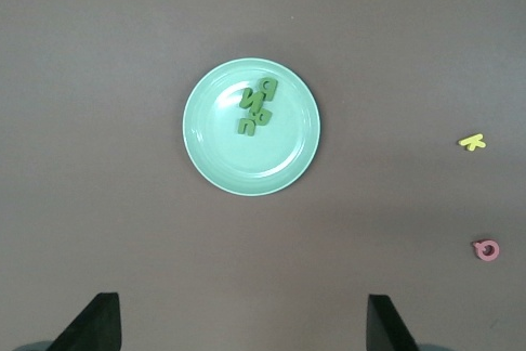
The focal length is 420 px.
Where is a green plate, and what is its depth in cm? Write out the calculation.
Location: (250, 166)
Edges: (183, 127), (319, 127)
Apparent size = 319 - 183 = 136 px
Actual size ≈ 19.9 cm
Depth = focal length · actual size / apparent size = 420 · 19.9 / 136 = 61.5 cm
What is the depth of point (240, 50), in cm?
62.1
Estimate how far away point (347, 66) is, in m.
0.62
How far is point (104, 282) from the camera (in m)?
0.68
